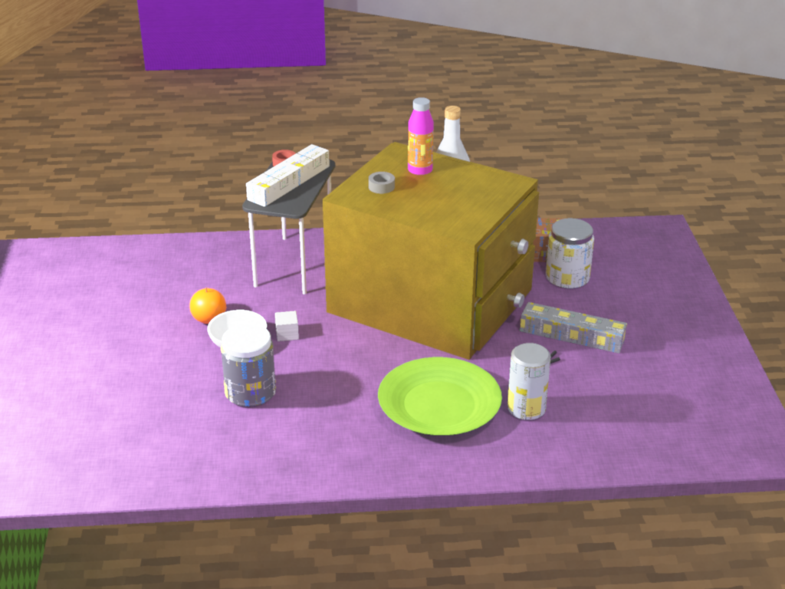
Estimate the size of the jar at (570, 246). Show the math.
True span ≈ 13.8 cm
Edge pixels: (566, 288), (573, 218)
Span in the image = sqrt((573 - 566)^2 + (288 - 218)^2) = 70 px
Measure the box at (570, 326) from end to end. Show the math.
True span ≈ 19.5 cm
Edge pixels: (521, 315), (624, 338)
Span in the image = sqrt((624 - 521)^2 + (338 - 315)^2) = 106 px
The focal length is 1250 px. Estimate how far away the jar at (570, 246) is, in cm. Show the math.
Distance = focal length * true span / span in the image = 1250 * 13.8 / 70 = 246.4 cm
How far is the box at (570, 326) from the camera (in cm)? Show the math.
Distance = focal length * true span / span in the image = 1250 * 19.5 / 106 = 230.0 cm
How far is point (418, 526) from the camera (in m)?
3.107
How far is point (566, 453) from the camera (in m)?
2.076
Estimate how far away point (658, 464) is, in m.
2.054
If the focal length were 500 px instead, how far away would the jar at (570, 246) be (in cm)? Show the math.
Distance = focal length * true span / span in the image = 500 * 13.8 / 70 = 98.6 cm
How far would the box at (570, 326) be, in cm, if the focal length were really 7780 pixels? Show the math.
Distance = focal length * true span / span in the image = 7780 * 19.5 / 106 = 1431.2 cm
